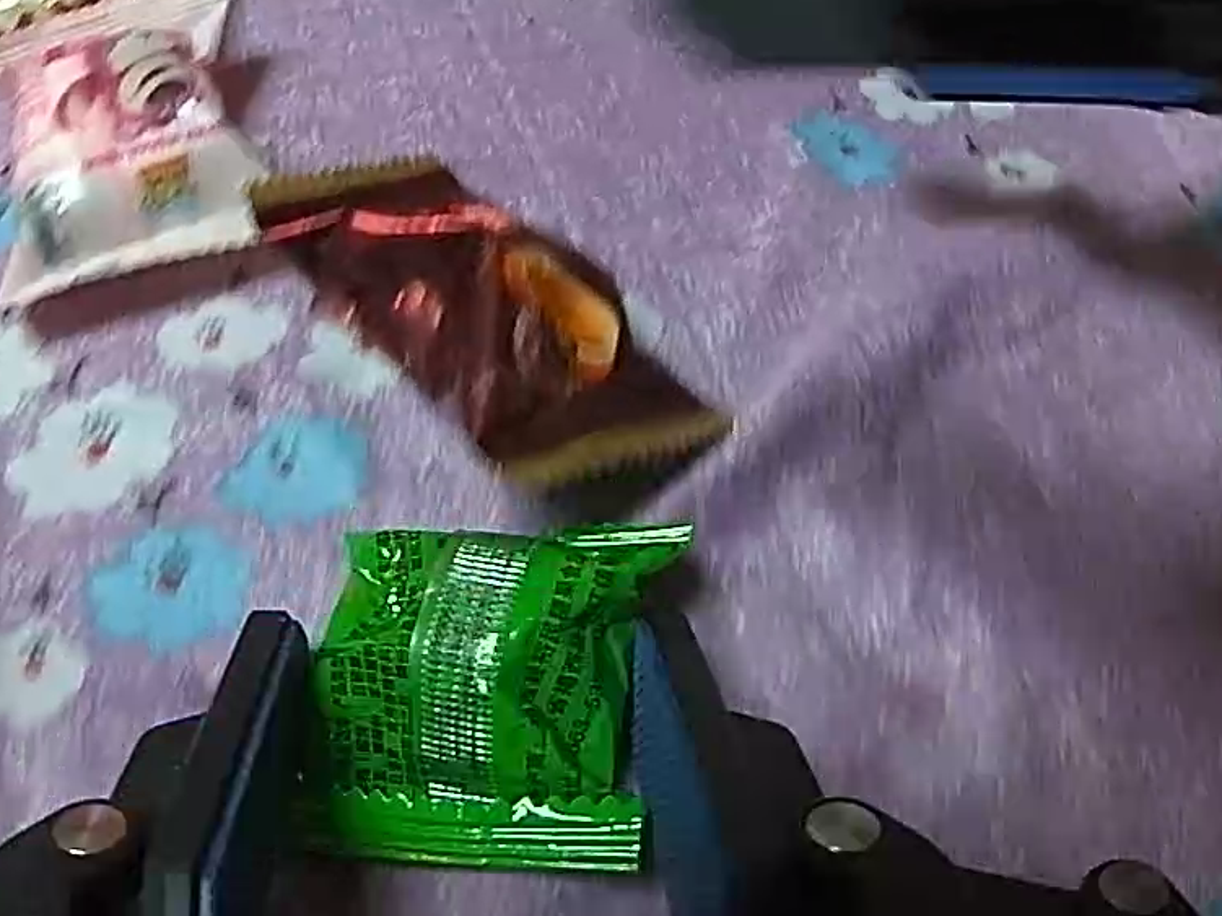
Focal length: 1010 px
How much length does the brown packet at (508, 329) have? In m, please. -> End to end, the brown packet at (508, 329) spans about 0.07 m.
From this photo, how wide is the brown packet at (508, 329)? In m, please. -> Edge to edge, the brown packet at (508, 329) spans 0.03 m.
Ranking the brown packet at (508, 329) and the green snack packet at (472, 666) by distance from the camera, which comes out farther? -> Of the pair the brown packet at (508, 329) and the green snack packet at (472, 666), the one farther out is the brown packet.
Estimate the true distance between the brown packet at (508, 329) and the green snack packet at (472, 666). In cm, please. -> Measured point to point, the brown packet at (508, 329) and the green snack packet at (472, 666) are 6 cm apart.
